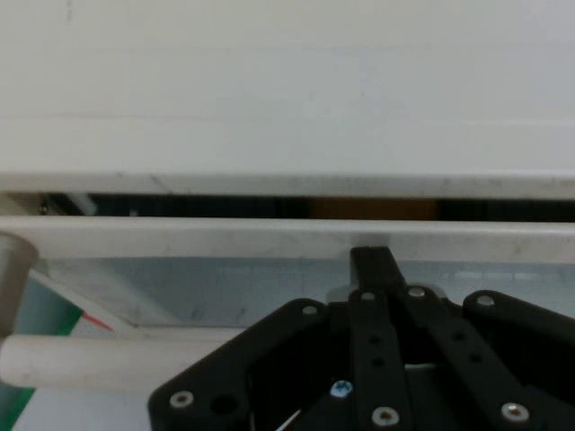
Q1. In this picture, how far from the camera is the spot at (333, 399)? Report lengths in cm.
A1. 10.9

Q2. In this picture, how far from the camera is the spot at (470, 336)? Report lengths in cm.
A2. 11.8

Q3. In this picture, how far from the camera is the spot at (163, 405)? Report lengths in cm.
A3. 10.5

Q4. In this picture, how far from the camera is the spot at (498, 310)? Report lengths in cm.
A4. 14.1

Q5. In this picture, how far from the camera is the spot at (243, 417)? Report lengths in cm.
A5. 10.1

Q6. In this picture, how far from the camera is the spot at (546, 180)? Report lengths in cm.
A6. 16.4

